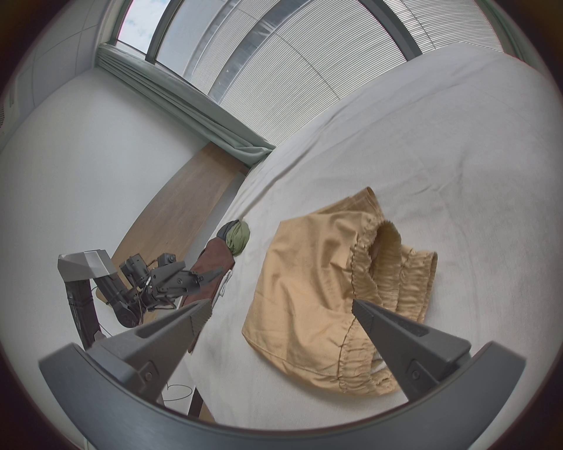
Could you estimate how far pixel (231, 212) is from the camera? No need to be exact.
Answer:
89 centimetres
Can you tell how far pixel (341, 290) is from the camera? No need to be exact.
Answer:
16 centimetres
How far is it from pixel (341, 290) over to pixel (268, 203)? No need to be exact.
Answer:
43 centimetres
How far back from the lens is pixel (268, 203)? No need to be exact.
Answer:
55 centimetres
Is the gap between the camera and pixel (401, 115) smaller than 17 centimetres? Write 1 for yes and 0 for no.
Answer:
0
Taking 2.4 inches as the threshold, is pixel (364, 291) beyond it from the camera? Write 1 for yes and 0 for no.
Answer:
1
